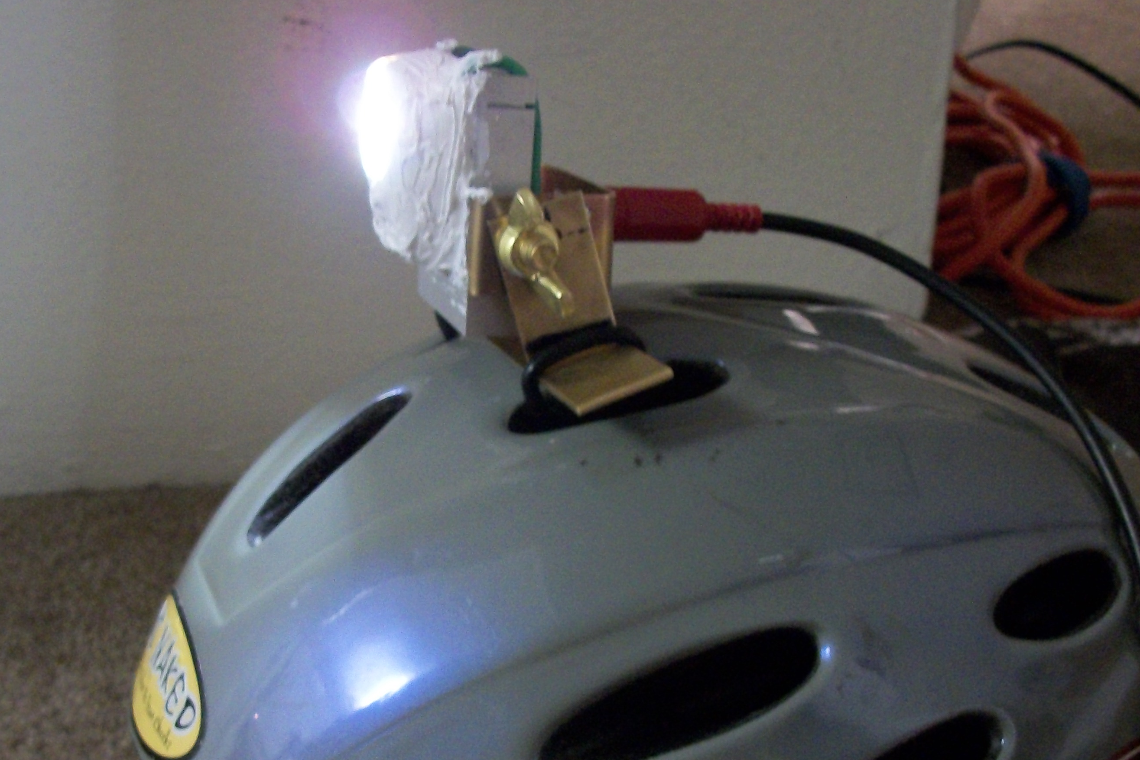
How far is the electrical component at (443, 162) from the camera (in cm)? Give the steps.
Opposite edges: (461, 46), (461, 333)
Actual size ≈ 6.5 cm
Apparent size = 333 − 46 = 287 px
Focal length ≈ 1600 px
Distance = focal length × actual size / apparent size = 1600 × 6.5 / 287 = 36.2 cm
